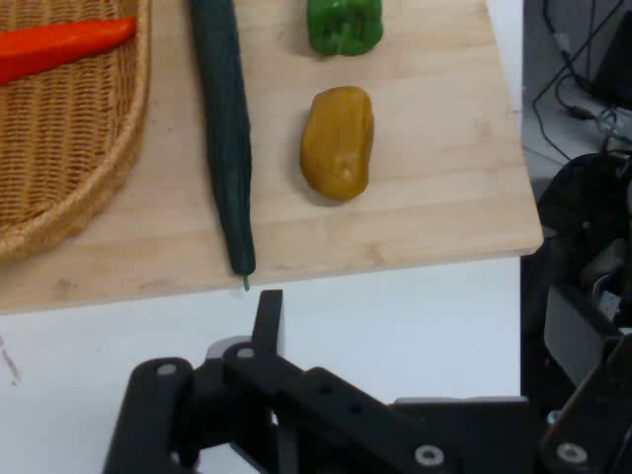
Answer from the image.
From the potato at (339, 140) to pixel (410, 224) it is 86mm.
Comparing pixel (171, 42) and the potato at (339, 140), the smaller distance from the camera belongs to the potato at (339, 140).
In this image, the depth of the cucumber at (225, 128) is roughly 474mm.
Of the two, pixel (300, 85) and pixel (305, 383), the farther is pixel (300, 85).
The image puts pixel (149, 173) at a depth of 488mm.
